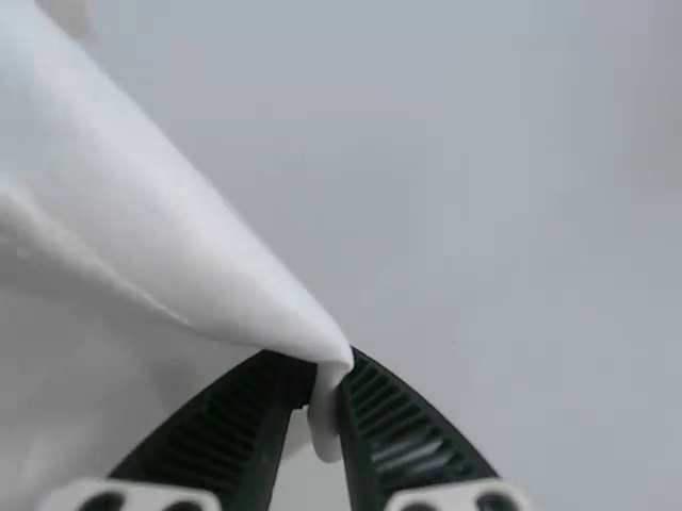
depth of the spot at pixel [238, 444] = 9 cm
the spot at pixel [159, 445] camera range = 9 cm
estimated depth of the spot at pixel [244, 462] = 9 cm
